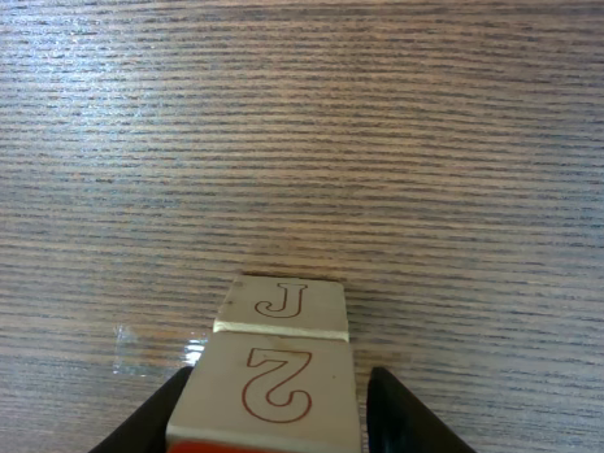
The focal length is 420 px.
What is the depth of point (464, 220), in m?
0.112
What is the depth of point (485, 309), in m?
0.118
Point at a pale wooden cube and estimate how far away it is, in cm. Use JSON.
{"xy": [266, 400], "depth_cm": 7.1}
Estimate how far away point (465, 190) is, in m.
0.109
